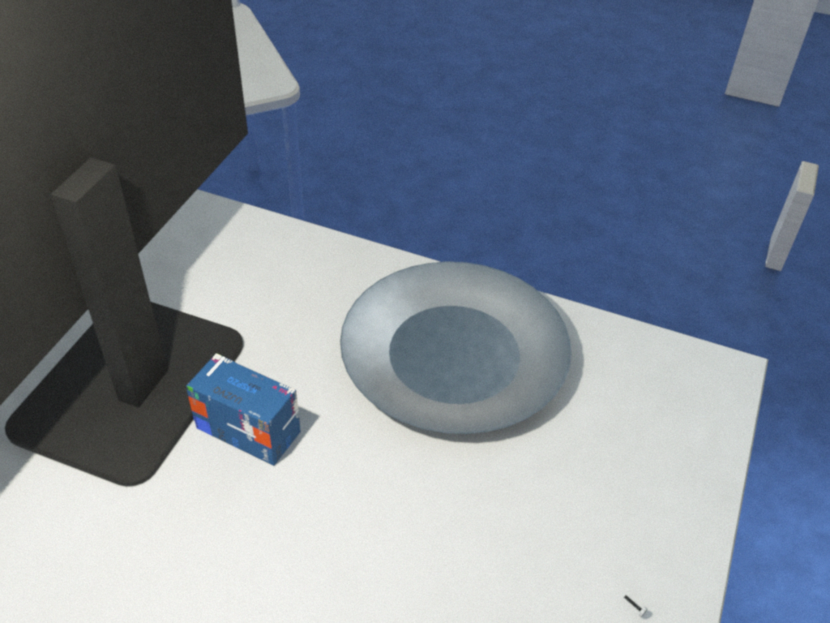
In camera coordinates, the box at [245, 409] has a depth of 0.861 meters.
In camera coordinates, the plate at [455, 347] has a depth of 1.011 meters.
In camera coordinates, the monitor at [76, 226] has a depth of 0.761 meters.
